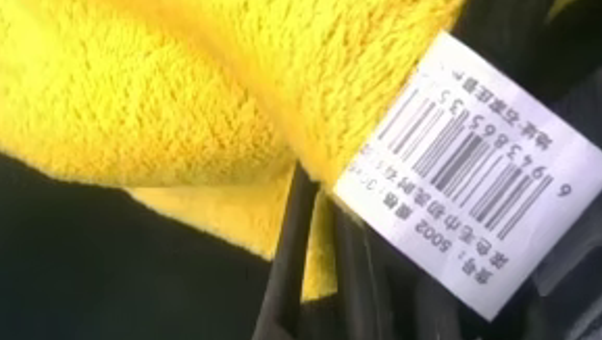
**Can you estimate how wide the white tag actually is?**
Probably around 0.024 meters.

**What's the distance from my viewpoint to the white tag?**
I'd estimate 0.078 meters.

